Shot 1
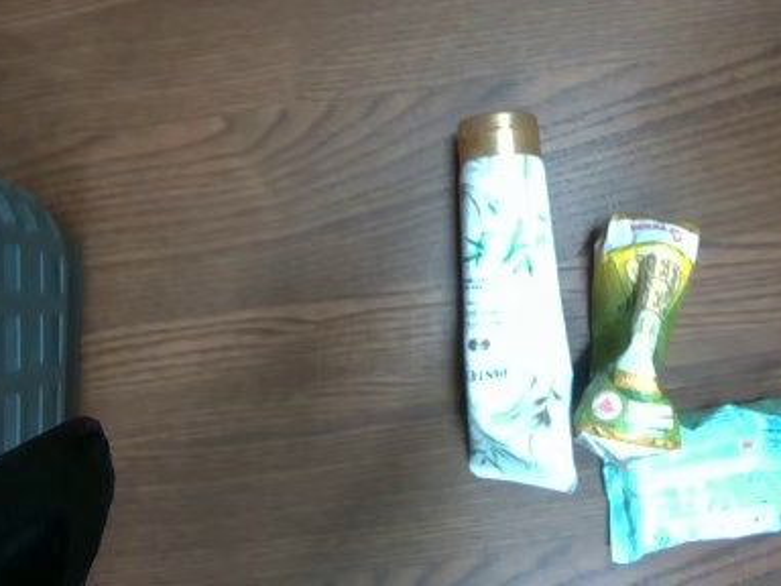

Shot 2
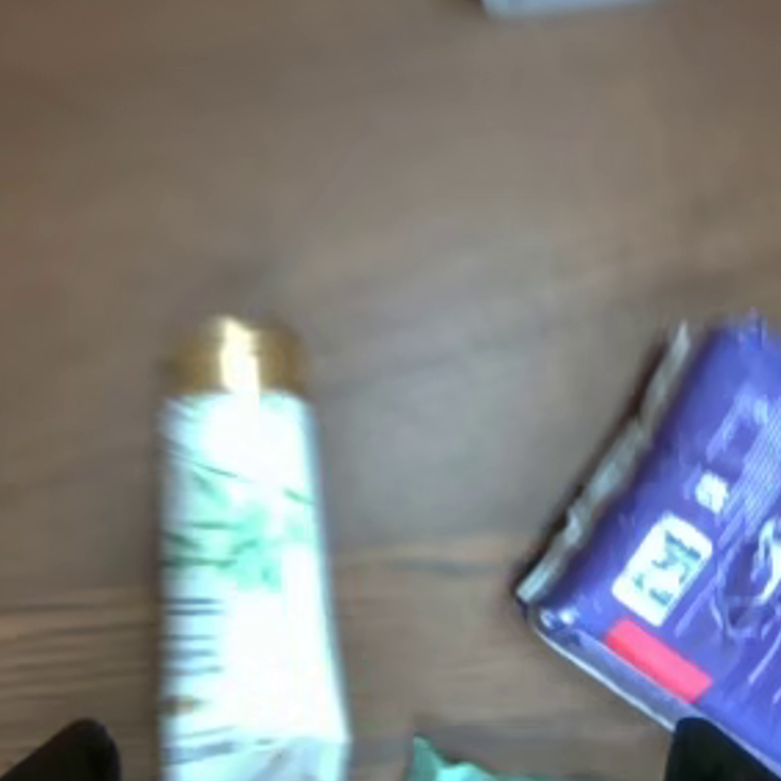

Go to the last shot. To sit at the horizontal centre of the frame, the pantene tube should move right.
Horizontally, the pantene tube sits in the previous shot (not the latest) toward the right.
